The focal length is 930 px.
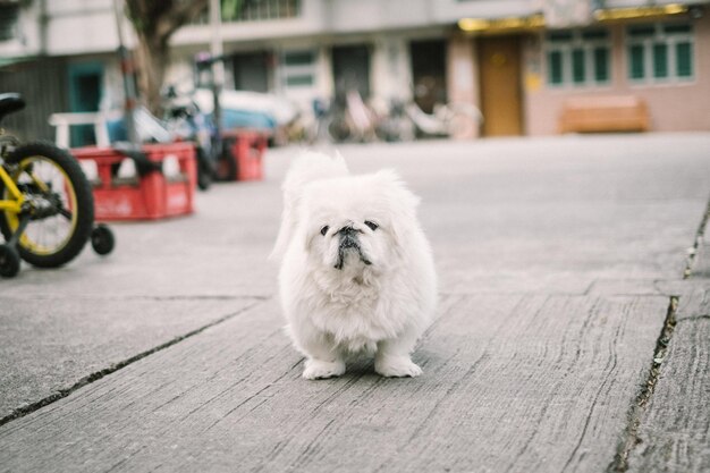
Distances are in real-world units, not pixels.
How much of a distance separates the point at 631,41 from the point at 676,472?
2540 centimetres

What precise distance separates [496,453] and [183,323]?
2.38 m

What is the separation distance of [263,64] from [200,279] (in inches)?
979

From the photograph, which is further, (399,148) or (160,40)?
(399,148)

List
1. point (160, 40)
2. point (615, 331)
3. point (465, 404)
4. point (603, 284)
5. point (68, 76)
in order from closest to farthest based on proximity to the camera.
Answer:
point (465, 404) < point (615, 331) < point (603, 284) < point (160, 40) < point (68, 76)

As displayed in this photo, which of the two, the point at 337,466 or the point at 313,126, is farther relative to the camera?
the point at 313,126

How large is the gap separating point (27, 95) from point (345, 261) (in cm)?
3035

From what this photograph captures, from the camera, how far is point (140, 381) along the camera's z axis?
3.74m

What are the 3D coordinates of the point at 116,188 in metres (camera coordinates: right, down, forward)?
(-2.39, -0.48, 9.34)

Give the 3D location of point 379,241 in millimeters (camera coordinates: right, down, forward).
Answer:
(90, 17, 3436)

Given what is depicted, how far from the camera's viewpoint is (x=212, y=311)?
5035mm

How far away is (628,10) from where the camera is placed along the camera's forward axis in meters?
25.3

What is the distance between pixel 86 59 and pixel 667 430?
31.1 meters

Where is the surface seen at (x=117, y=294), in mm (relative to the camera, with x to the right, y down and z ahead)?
(-1418, 345, 5578)

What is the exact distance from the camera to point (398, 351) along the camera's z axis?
3.62m

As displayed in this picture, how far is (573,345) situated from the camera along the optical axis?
403 cm

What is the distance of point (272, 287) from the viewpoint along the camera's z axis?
5684 millimetres

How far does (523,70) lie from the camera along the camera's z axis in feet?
89.4

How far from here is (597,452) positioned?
108 inches

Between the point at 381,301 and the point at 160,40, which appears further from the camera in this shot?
the point at 160,40

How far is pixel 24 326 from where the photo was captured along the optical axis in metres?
4.77

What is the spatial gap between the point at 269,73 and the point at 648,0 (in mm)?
11791

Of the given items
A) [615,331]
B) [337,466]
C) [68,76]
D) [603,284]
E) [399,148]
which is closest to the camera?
[337,466]
